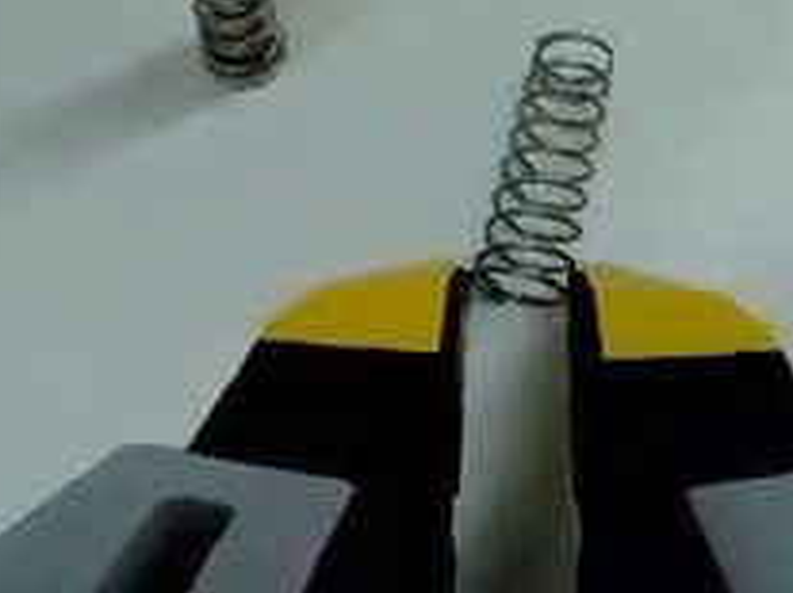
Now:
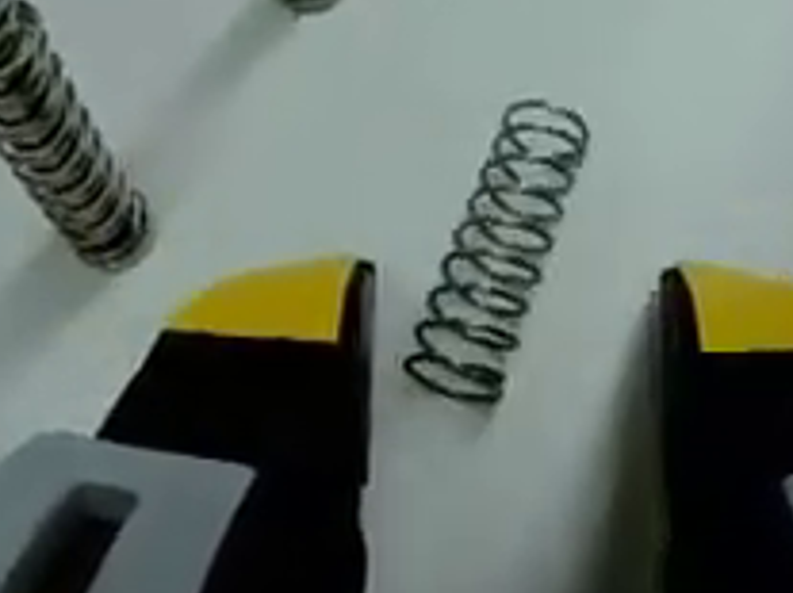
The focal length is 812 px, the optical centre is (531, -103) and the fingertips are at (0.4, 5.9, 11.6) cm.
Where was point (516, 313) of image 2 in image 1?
[566, 232]
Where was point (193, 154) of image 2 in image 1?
[342, 10]
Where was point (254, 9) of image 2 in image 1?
out of view
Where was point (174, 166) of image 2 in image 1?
[321, 15]
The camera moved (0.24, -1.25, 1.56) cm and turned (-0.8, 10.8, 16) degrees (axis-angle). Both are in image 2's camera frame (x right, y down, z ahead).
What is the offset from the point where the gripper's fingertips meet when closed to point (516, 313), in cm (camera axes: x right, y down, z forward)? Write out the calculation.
Match in image 1: (566, 232)
Lens distortion: too large to triangulate
Estimated depth ≈ 11.8 cm
Right of the camera ≈ -0.2 cm
Down from the camera ≈ 6.7 cm
From the fingertips = (right, down, depth) - fingertips = (-0.2, 6.7, 11.8) - (0.4, 5.9, 11.6) = (-0.6, 0.8, 0.2) cm
Would closing now pinch that exact spot? yes
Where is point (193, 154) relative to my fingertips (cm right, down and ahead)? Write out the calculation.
Match in image 1: (342, 10)
Lens distortion: too large to triangulate
Estimated depth ≈ 13.4 cm
Right of the camera ≈ -6.2 cm
Down from the camera ≈ 4.7 cm
From the fingertips = (right, down, depth) - fingertips = (-6.2, 4.7, 13.4) - (0.4, 5.9, 11.6) = (-6.6, -1.2, 1.8) cm
Would closing now pinch that exact spot? no
